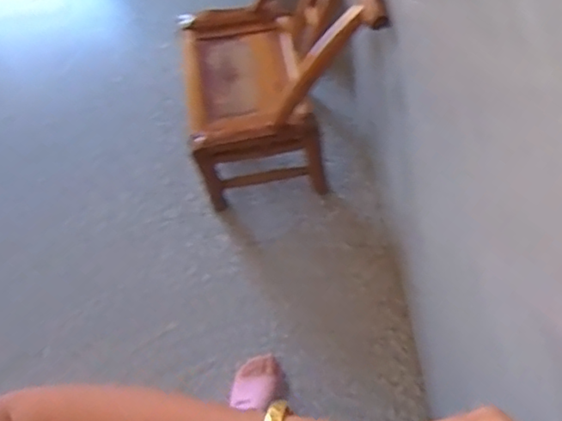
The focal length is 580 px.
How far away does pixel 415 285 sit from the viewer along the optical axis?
1292 millimetres

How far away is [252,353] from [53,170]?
0.673m

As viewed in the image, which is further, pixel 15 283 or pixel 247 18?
pixel 15 283

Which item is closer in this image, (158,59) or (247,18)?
(247,18)

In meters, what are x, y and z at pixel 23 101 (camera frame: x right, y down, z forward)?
(-0.685, -0.298, 1.633)

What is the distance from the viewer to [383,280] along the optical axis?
51.63 inches

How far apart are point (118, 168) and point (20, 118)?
1.140ft

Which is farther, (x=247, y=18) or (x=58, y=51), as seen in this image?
(x=58, y=51)

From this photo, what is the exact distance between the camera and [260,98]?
1184 mm

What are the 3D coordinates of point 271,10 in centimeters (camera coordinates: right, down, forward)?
(-2.2, -43.8, 124.7)

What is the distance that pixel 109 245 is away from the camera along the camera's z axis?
4.591ft

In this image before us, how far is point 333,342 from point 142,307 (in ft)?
1.369

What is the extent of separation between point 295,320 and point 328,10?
65.6cm

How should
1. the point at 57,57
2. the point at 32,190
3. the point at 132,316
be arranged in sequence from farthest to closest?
the point at 57,57 → the point at 32,190 → the point at 132,316

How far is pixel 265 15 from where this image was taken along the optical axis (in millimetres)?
1249

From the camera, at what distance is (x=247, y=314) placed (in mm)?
1310

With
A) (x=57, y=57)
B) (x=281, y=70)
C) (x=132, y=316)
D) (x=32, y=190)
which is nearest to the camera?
(x=281, y=70)

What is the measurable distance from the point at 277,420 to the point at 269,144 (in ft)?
2.940

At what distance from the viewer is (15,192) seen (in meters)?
1.502

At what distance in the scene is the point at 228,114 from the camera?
120.8cm

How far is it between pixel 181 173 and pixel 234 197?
0.158 metres

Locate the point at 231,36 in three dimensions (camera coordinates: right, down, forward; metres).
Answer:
(-0.107, -0.382, 1.262)

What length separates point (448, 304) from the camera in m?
1.246
